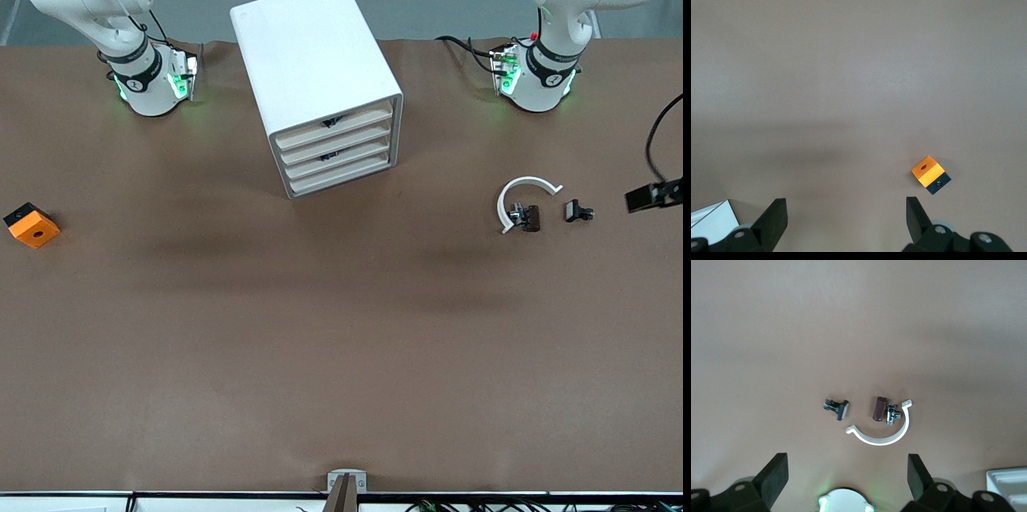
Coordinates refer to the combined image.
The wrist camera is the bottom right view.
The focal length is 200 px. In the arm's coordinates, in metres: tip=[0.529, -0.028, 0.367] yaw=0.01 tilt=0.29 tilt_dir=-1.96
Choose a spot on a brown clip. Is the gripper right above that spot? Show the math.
Brown clip: pixel (879, 409)
Where the gripper would land: (872, 362)
Offset right in the picture ≈ 0.017 m
Offset up in the picture ≈ -0.122 m
Picture right, in the arm's axes = (cos(yaw), sin(yaw)) = (cos(0.01), sin(0.01)) = (1.000, 0.010)
Picture up, in the arm's axes = (-sin(yaw), cos(yaw)) = (-0.010, 1.000)
Move = offset right × picture right + offset up × picture up = 0.017 × (1.000, 0.010) + (-0.122) × (-0.010, 1.000) = (0.018, -0.122) m
Target = tip + move = (0.529, -0.028) + (0.018, -0.122) = (0.547, -0.150) m
Distance to move = √(0.018² + (-0.122)²) = 0.123 m
Lined up (within 0.02 m)? 0.123 ≥ 0.02, so no
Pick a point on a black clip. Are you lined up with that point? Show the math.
Black clip: pixel (838, 408)
Where the gripper would land: (872, 362)
Offset right in the picture ≈ -0.092 m
Offset up in the picture ≈ -0.123 m
Picture right, in the arm's axes = (cos(yaw), sin(yaw)) = (cos(0.01), sin(0.01)) = (1.000, 0.010)
Picture up, in the arm's axes = (-sin(yaw), cos(yaw)) = (-0.010, 1.000)
Move = offset right × picture right + offset up × picture up = -0.092 × (1.000, 0.010) + (-0.123) × (-0.010, 1.000) = (-0.091, -0.124) m
Target = tip + move = (0.529, -0.028) + (-0.091, -0.124) = (0.438, -0.152) m
Distance to move = √((-0.091)² + (-0.124)²) = 0.154 m
Lined up (within 0.02 m)? 0.154 ≥ 0.02, so no
